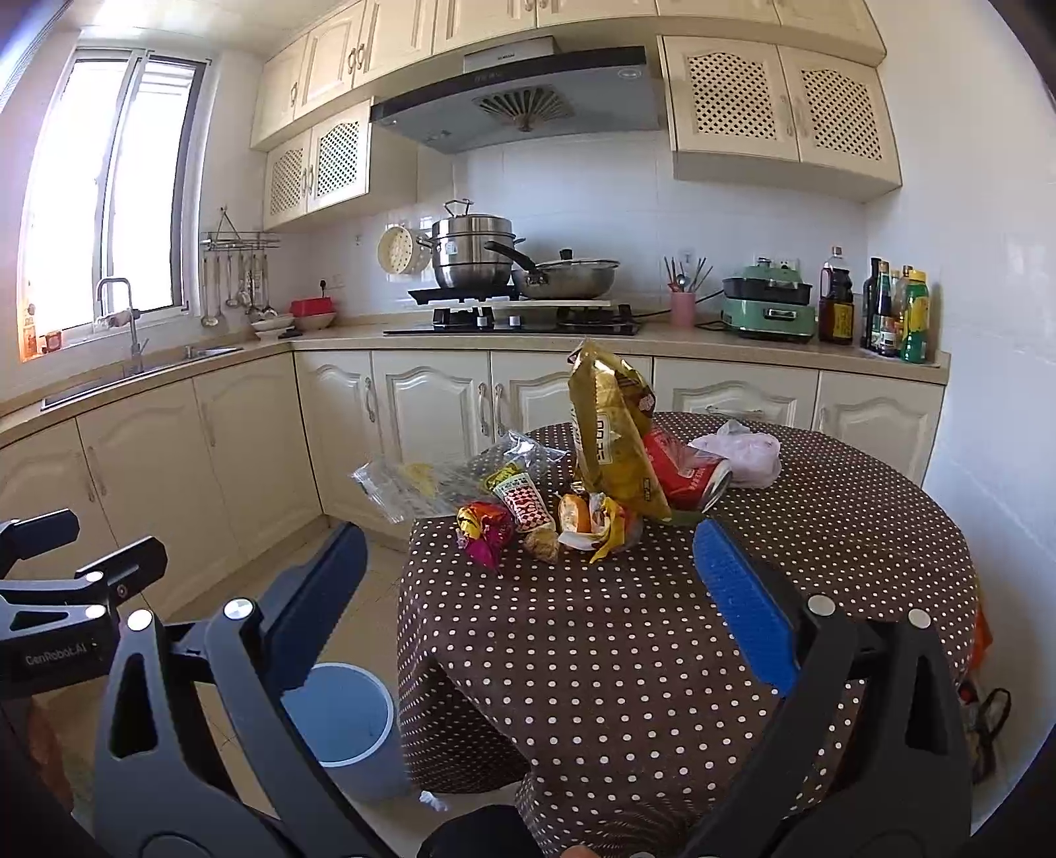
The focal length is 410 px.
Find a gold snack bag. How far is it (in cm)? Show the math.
Position in the image: (614, 403)
Edge pixels: (604, 351), (626, 506)
Apparent span = sqrt((626 - 604)**2 + (506 - 351)**2) = 157 px
Actual span ~ 10.9 cm
Distance from the camera = focal length * actual span / apparent span = 410 * 10.9 / 157 = 28.5 cm
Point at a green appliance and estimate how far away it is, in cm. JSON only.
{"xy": [767, 302], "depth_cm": 87.4}
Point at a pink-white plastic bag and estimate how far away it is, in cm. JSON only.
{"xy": [753, 454], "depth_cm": 37.2}
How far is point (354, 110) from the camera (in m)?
1.25
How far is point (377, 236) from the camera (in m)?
1.72
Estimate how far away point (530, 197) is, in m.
1.44
